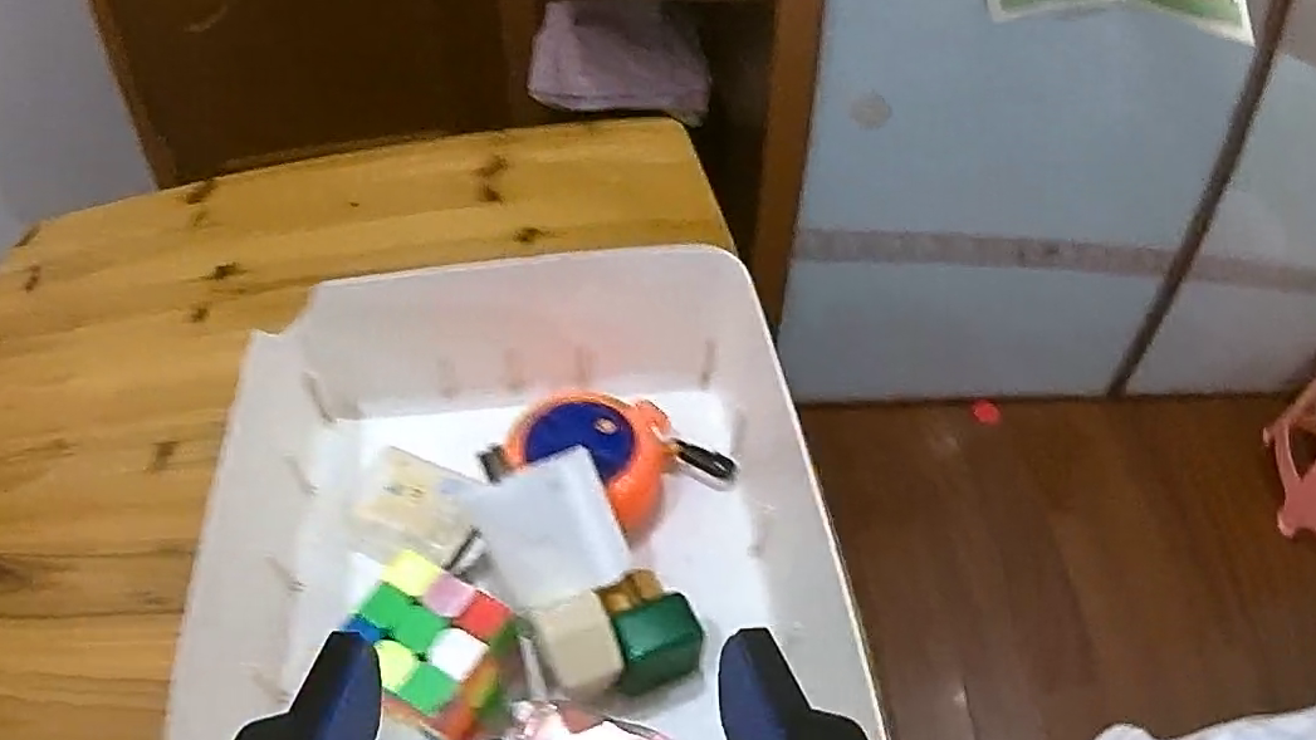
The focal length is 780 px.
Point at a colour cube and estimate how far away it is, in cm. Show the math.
Location: (439, 635)
Endpoints: (360, 608), (502, 691)
Apparent span = √((502 - 360)² + (691 - 608)²) = 164 px
Physical span ≈ 6.7 cm
Depth = focal length · physical span / apparent span = 780 · 6.7 / 164 = 31.9 cm
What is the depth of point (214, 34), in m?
1.318
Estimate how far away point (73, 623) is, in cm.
36.3
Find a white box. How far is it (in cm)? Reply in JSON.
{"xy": [425, 362], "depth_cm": 41.6}
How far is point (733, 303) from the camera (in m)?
0.377
